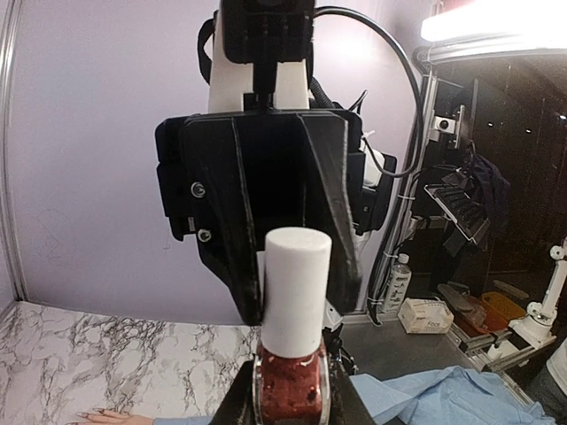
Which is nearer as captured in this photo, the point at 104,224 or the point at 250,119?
the point at 250,119

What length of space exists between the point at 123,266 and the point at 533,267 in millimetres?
4778

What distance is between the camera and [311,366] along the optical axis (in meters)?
0.070

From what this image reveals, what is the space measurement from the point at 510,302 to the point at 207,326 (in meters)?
1.647

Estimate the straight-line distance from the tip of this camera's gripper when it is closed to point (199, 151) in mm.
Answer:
86

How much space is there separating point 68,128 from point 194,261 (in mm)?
427

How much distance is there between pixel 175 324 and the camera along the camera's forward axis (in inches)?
25.86

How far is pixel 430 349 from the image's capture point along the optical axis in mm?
697

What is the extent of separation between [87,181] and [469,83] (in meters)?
0.891

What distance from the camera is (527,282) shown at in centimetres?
291.5

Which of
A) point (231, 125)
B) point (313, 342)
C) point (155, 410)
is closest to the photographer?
point (313, 342)

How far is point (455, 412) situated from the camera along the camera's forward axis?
44.2cm

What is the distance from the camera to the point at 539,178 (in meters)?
2.834

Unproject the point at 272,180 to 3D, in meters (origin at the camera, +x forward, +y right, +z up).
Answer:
(0.134, -0.008, 0.017)

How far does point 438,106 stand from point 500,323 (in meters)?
1.193

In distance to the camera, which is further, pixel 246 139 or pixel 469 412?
pixel 469 412

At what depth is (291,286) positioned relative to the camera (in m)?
0.066

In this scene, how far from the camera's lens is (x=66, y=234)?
1.911 feet

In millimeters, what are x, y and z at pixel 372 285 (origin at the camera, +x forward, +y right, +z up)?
(821, 239, -193)

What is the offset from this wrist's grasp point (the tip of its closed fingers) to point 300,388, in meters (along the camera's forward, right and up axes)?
(-0.026, 0.002, 0.011)

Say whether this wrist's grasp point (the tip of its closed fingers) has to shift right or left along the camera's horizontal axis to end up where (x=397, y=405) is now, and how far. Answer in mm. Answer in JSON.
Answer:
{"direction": "right", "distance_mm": 188}

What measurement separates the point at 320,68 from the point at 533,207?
3875 millimetres

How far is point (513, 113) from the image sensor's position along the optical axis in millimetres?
2535

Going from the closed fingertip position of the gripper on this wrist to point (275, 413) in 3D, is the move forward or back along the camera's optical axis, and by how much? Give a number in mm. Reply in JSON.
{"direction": "back", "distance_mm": 29}

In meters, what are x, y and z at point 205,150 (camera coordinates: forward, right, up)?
(0.107, -0.031, 0.025)

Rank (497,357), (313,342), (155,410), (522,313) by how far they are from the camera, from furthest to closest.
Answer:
(522,313) > (497,357) > (155,410) > (313,342)

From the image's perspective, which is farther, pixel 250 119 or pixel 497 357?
pixel 497 357
